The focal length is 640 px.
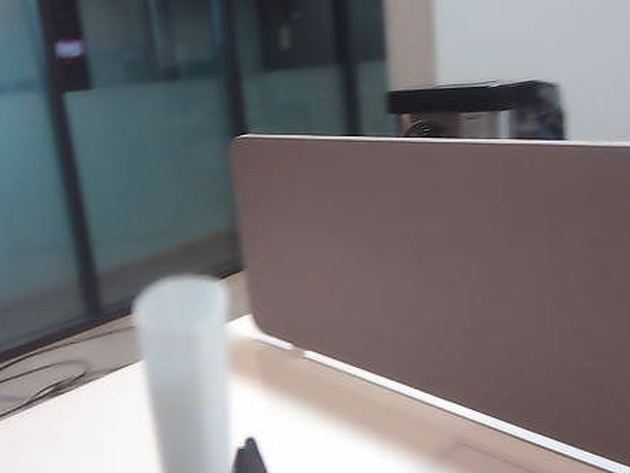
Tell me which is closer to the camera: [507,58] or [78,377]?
[507,58]

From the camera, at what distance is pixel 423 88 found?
127.0 cm

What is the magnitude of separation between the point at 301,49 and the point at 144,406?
3.061 m

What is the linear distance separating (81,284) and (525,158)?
267.0cm

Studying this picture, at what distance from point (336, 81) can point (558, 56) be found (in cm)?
188.2

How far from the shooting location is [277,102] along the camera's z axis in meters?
3.605

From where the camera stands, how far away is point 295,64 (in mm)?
3656

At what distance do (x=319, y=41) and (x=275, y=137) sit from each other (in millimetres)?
3027

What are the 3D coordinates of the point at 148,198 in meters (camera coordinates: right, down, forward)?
(-0.828, -0.190, 3.172)

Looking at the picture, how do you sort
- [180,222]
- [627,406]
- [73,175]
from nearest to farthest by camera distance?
[627,406] < [73,175] < [180,222]

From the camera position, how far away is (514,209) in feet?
2.223

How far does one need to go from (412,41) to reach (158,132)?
4.406ft

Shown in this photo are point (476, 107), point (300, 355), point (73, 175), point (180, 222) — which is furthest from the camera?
point (180, 222)

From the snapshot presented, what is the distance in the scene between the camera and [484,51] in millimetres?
2293

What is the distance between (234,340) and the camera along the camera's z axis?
1095mm

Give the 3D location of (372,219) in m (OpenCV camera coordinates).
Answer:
(0.072, -0.022, 0.814)

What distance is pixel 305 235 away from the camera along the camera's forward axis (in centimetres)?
90.8

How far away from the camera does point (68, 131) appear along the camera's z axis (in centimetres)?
284.6

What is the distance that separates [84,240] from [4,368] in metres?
0.650

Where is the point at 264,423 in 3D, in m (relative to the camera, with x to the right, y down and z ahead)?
(-0.065, 0.240, 0.836)

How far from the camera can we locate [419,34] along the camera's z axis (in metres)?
2.522

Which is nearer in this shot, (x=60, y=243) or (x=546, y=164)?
(x=546, y=164)

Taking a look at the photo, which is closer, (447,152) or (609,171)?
(609,171)
